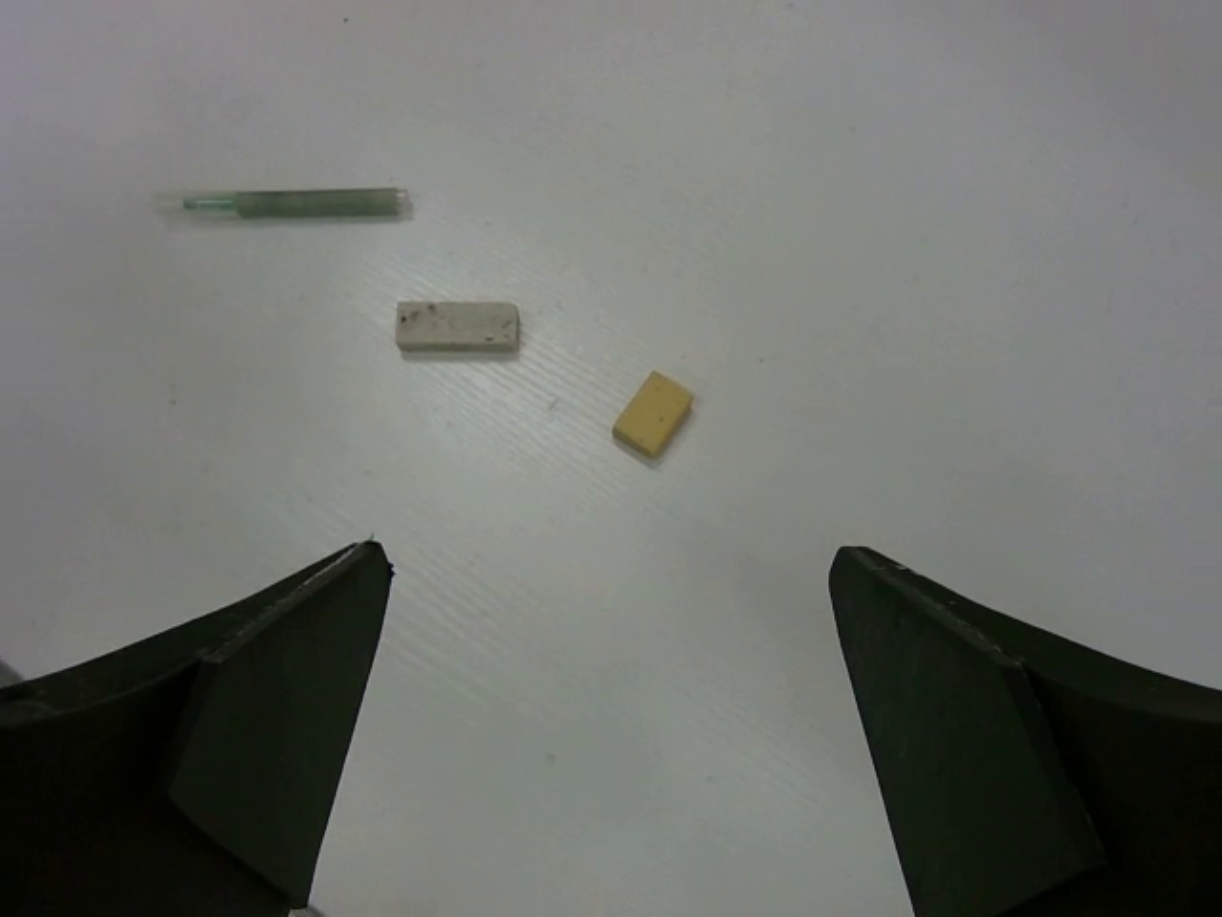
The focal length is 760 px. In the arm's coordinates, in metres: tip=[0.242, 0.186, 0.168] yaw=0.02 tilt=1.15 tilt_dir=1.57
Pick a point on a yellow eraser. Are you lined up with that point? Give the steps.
Yellow eraser: pixel (659, 409)
Spot straight below the gripper: (595, 626)
Gap right in the picture ≈ 0.028 m
Gap up in the picture ≈ 0.090 m
Picture right, in the arm's axes = (cos(yaw), sin(yaw)) = (cos(0.02), sin(0.02)) = (1.000, 0.020)
Picture up, in the arm's axes = (-sin(yaw), cos(yaw)) = (-0.020, 1.000)
Move = gap right × picture right + gap up × picture up = 0.028 × (1.000, 0.020) + 0.090 × (-0.020, 1.000) = (0.026, 0.091) m
Target = tip + move = (0.242, 0.186) + (0.026, 0.091) = (0.268, 0.277) m
Length of the move = √(0.026² + 0.091²) = 0.095 m
Lined up (within 0.02 m)? 0.095 ≥ 0.02, so no
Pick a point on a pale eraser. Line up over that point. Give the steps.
Pale eraser: pixel (426, 325)
Spot straight below the gripper: (595, 626)
Gap right in the picture ≈ -0.074 m
Gap up in the picture ≈ 0.130 m
Picture right, in the arm's axes = (cos(yaw), sin(yaw)) = (cos(0.02), sin(0.02)) = (1.000, 0.020)
Picture up, in the arm's axes = (-sin(yaw), cos(yaw)) = (-0.020, 1.000)
Move = gap right × picture right + gap up × picture up = -0.074 × (1.000, 0.020) + 0.130 × (-0.020, 1.000) = (-0.077, 0.129) m
Target = tip + move = (0.242, 0.186) + (-0.077, 0.129) = (0.165, 0.315) m
Length of the move = √((-0.077)² + 0.129²) = 0.150 m
Already lined up (within 0.02 m)? 0.150 ≥ 0.02, so no
